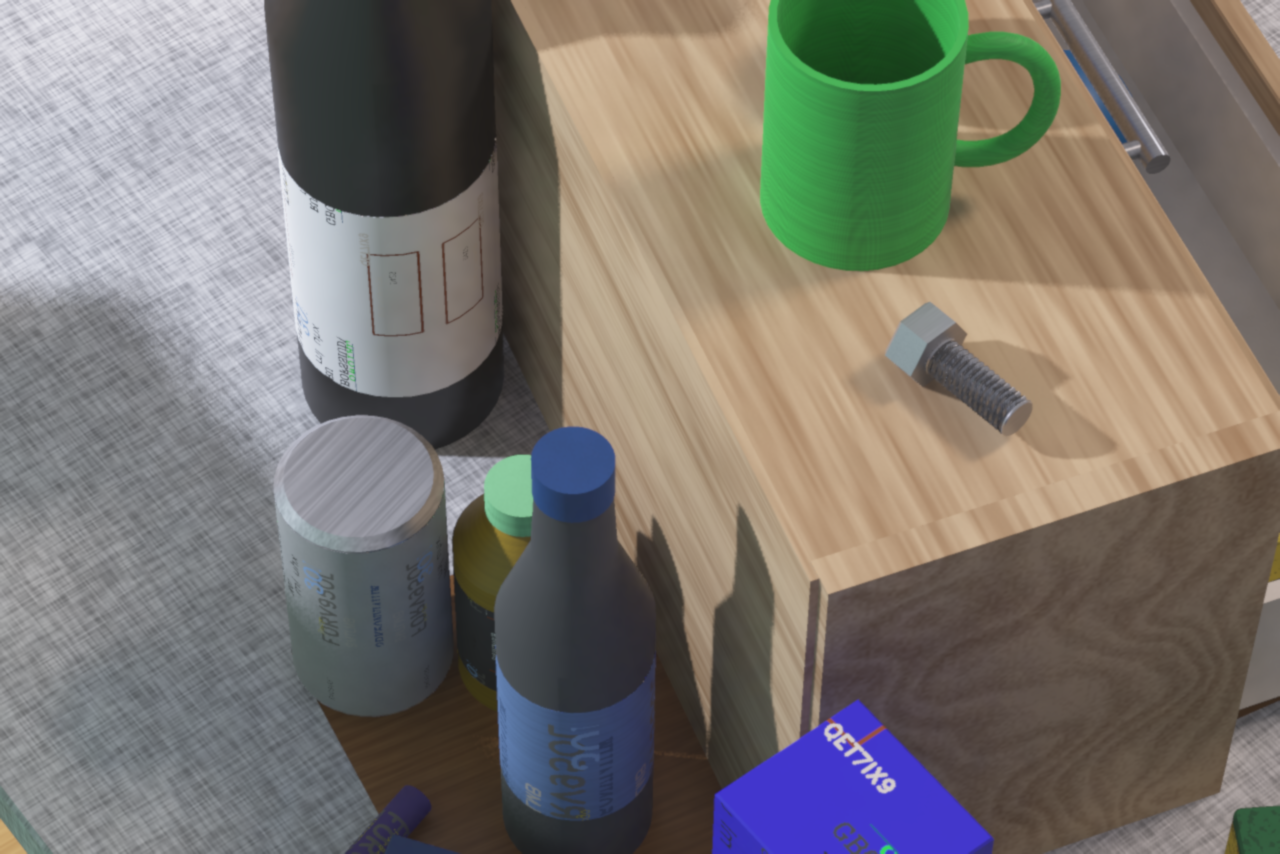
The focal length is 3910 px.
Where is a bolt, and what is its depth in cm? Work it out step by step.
Pixel: (956, 368)
Edge pixels: (899, 322), (1022, 424)
Span in pixels = sqrt((1022 - 899)^2 + (424 - 322)^2) = 160 px
Physical span ≈ 5.7 cm
Depth = focal length * physical span / span in pixels = 3910 * 5.7 / 160 = 139.3 cm
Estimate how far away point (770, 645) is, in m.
1.42
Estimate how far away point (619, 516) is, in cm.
159.7
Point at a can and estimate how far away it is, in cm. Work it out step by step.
Pixel: (365, 564)
Edge pixels: (283, 575), (448, 556)
Span in pixels = sqrt((448 - 283)^2 + (575 - 556)^2) = 166 px
Physical span ≈ 6.5 cm
Depth = focal length * physical span / span in pixels = 3910 * 6.5 / 166 = 153.1 cm
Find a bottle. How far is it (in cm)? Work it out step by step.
Pixel: (575, 664)
Edge pixels: (496, 640), (654, 640)
Span in pixels = 654 - 496 = 158 px
Physical span ≈ 5.8 cm
Depth = focal length * physical span / span in pixels = 3910 * 5.8 / 158 = 143.5 cm
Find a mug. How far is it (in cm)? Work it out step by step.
Pixel: (882, 140)
Edge pixels: (763, 135), (1043, 135)
Span in pixels = 1043 - 763 = 280 px
Physical span ≈ 10.4 cm
Depth = focal length * physical span / span in pixels = 3910 * 10.4 / 280 = 145.2 cm
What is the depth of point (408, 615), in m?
1.53
